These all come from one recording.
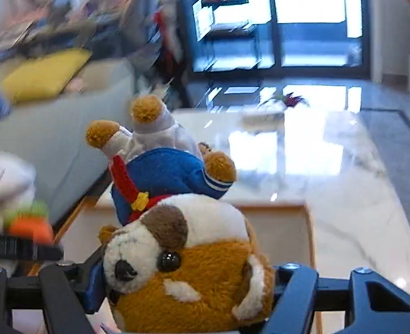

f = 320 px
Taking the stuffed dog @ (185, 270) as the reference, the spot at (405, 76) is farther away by 2.3 m.
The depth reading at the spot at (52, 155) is 1.1 m.
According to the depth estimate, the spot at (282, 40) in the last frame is 2.8 m from the camera.
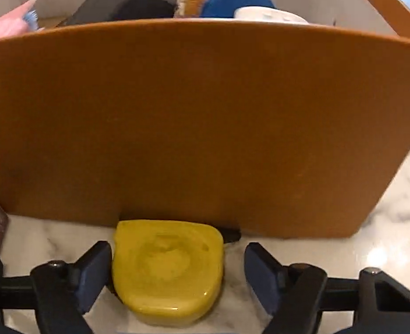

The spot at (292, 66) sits 0.1 m from the camera.
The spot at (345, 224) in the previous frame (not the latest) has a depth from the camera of 0.5 m.
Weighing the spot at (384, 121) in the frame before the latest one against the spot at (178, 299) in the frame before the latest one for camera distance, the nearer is the spot at (178, 299) in the frame before the latest one.
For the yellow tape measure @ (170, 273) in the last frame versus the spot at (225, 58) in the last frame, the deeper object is the yellow tape measure @ (170, 273) in the last frame.
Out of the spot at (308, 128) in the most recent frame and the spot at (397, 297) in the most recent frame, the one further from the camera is the spot at (308, 128) in the most recent frame.
